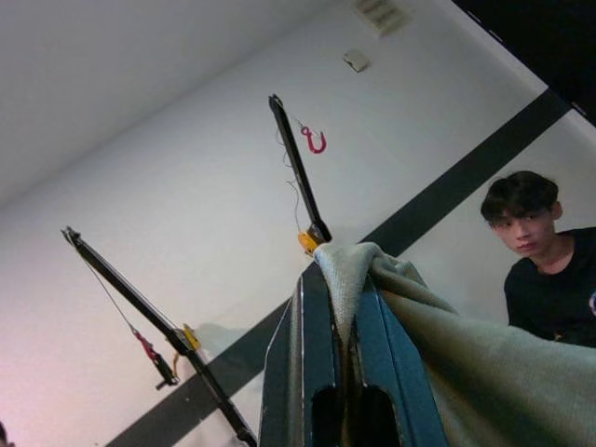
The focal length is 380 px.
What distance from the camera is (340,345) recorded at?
0.251ft

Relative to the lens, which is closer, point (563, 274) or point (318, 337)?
point (318, 337)

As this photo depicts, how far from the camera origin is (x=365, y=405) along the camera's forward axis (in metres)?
0.07

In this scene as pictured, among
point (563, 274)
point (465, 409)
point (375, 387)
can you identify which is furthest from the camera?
point (563, 274)

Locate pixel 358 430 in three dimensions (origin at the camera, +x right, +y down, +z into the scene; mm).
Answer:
(12, 39, 69)

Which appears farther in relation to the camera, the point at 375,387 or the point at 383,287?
the point at 383,287

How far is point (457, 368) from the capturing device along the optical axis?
3.51 inches

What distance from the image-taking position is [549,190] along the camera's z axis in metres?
1.00

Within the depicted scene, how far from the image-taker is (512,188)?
3.337ft

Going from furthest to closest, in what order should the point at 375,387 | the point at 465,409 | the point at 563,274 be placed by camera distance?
the point at 563,274 > the point at 465,409 > the point at 375,387

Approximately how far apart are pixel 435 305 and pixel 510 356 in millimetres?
22

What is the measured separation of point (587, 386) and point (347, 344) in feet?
0.17

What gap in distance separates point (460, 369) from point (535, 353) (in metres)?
0.02

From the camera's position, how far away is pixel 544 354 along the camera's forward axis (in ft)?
0.27

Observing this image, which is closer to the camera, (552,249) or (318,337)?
(318,337)

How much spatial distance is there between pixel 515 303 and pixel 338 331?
1231 mm

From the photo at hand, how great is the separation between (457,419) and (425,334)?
20 millimetres

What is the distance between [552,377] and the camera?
80 mm

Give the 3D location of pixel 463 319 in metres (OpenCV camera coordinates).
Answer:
(0.043, 0.026, 0.094)

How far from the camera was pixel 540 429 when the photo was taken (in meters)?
0.08

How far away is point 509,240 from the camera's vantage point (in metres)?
1.02

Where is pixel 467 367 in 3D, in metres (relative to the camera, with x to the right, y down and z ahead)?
(0.041, 0.035, 0.088)

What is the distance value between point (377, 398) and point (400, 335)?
0.01m
